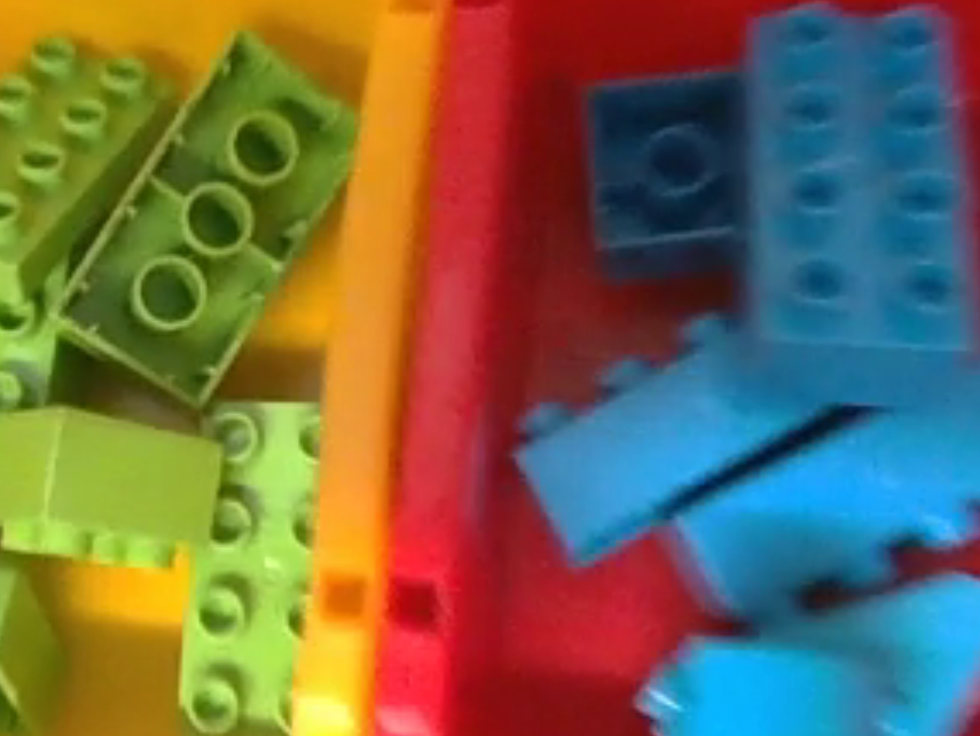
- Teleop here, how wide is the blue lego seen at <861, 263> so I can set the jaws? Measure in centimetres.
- 3.4 cm
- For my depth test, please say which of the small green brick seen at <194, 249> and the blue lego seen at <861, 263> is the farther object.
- The small green brick
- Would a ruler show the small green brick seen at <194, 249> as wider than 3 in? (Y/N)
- N
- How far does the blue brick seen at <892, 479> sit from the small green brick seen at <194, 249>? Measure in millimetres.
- 128 mm
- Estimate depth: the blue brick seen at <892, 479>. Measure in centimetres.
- 21.5 cm
